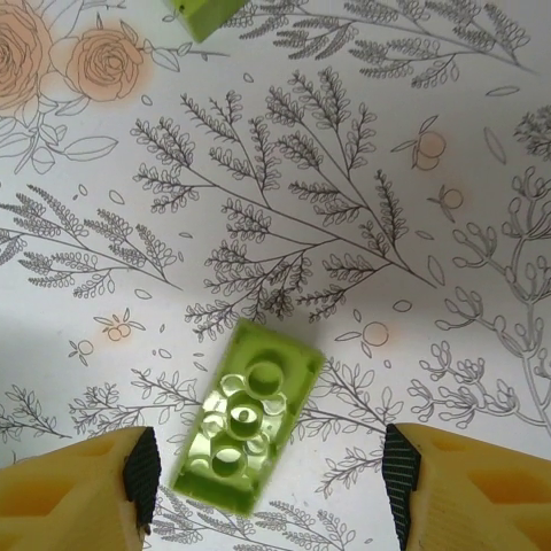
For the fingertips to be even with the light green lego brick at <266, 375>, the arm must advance five centimetres.
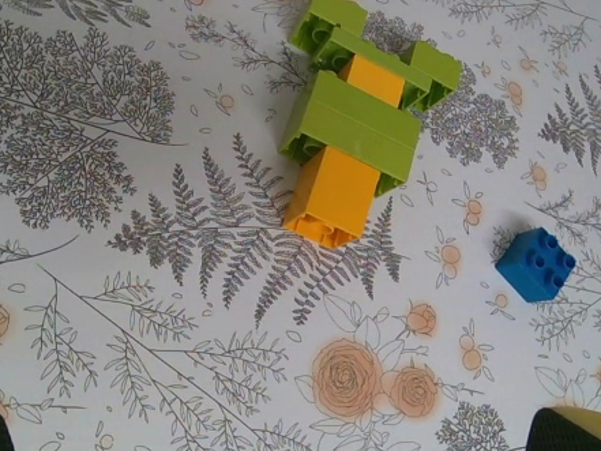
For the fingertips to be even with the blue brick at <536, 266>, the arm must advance twenty centimetres.
